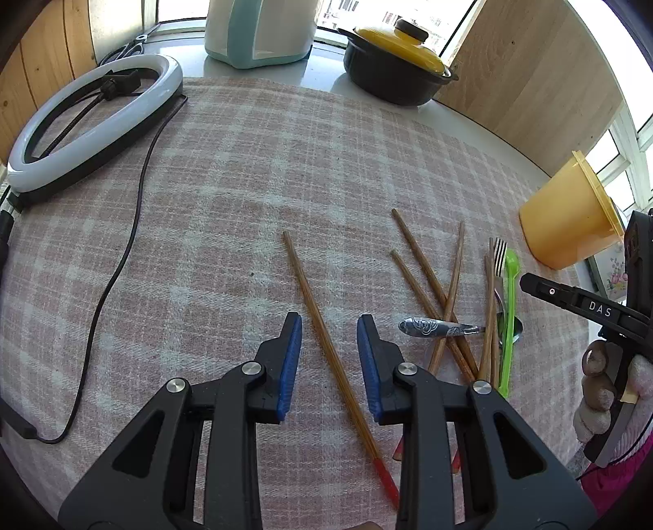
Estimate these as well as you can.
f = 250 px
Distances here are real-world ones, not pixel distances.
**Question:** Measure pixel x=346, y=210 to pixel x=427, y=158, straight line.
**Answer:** 5.8 in.

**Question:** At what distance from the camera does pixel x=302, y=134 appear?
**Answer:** 8.5 in.

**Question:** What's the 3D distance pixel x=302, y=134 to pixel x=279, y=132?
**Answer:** 0.8 in.

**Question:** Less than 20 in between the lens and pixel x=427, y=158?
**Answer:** Yep.

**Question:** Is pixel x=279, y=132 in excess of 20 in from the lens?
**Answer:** Nope.

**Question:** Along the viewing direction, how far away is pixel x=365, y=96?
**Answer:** 11.4 in.

